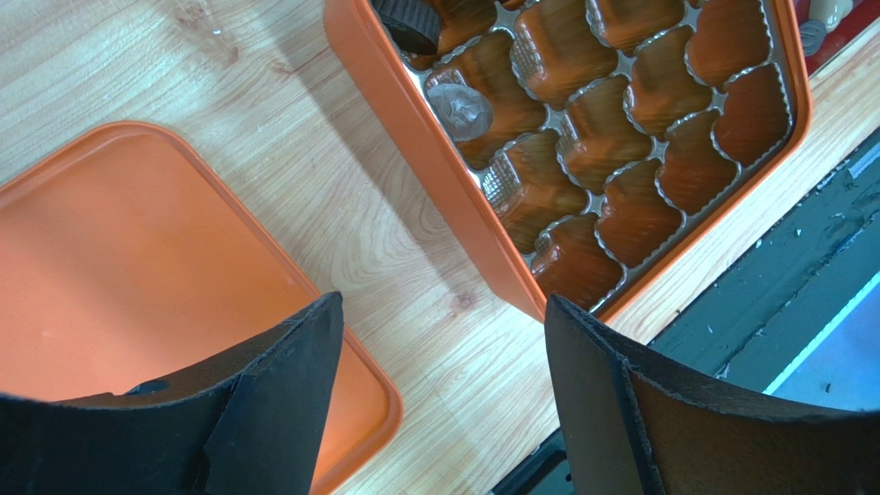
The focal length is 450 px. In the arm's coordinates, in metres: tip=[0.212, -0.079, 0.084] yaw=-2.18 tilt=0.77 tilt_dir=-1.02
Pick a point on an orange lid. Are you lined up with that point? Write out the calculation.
Orange lid: at (135, 278)
Spot straight below the gripper: (388, 263)
Error right in the image: about -0.107 m
Error up in the image: about 0.002 m
Image right, in the arm's axes = (cos(yaw), sin(yaw)) = (cos(-2.18), sin(-2.18)) = (-0.572, -0.820)
Image up, in the arm's axes = (-sin(yaw), cos(yaw)) = (0.820, -0.572)
Move = error right * image right + error up * image up = -0.107 * (-0.572, -0.820) + 0.002 * (0.820, -0.572) = (0.063, 0.087) m
Goal = tip + move = (0.212, -0.079) + (0.063, 0.087) = (0.275, 0.008) m
Distance to move = sqrt(0.063^2 + 0.087^2) = 0.107 m
Lined up (within 0.02 m)? 0.107 >= 0.02, so no
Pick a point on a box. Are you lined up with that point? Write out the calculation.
Box: at (453, 188)
Spot straight below the gripper: (388, 263)
Error right in the image: about 0.017 m
Error up in the image: about 0.039 m
Image right, in the arm's axes = (cos(yaw), sin(yaw)) = (cos(-2.18), sin(-2.18)) = (-0.572, -0.820)
Image up, in the arm's axes = (-sin(yaw), cos(yaw)) = (0.820, -0.572)
Move = error right * image right + error up * image up = 0.017 * (-0.572, -0.820) + 0.039 * (0.820, -0.572) = (0.022, -0.036) m
Goal = tip + move = (0.212, -0.079) + (0.022, -0.036) = (0.234, -0.115) m
Distance to move = sqrt(0.022^2 + (-0.036)^2) = 0.042 m
Lined up (within 0.02 m)? 0.042 >= 0.02, so no
